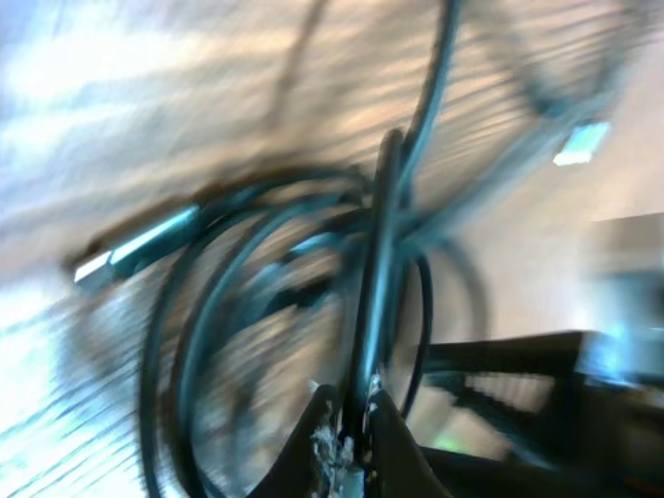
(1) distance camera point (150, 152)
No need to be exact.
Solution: 4 in
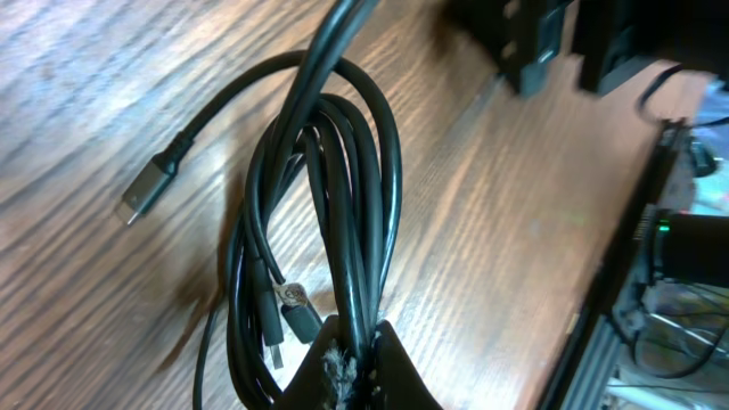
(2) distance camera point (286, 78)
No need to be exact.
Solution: 7 in
